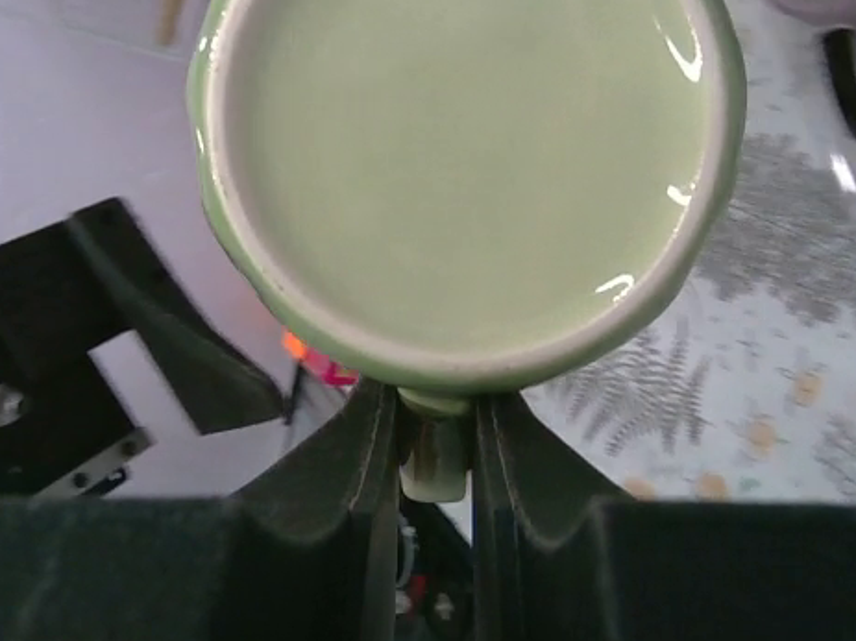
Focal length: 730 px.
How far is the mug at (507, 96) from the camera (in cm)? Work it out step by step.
Real size: about 7.4 cm
Edges: (203, 198), (730, 23)
Size in the image = sqrt((730 - 203)^2 + (198 - 23)^2) = 555 px
Distance = focal length * real size / size in the image = 730 * 7.4 / 555 = 9.7 cm
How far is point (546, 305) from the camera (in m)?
0.101
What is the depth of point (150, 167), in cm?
71.2
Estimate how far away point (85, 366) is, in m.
0.279
